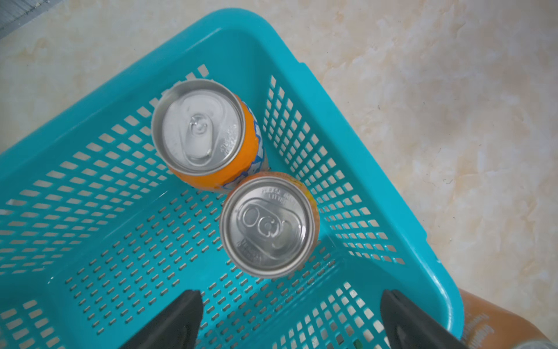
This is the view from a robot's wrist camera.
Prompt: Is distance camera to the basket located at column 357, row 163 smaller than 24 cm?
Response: yes

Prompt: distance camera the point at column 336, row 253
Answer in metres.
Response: 0.219

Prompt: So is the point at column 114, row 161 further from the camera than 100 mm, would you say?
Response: yes

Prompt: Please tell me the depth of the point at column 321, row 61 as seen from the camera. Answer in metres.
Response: 0.238

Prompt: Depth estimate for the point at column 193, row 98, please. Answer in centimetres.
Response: 11.1

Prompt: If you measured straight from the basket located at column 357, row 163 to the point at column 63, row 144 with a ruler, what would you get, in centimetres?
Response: 19.0

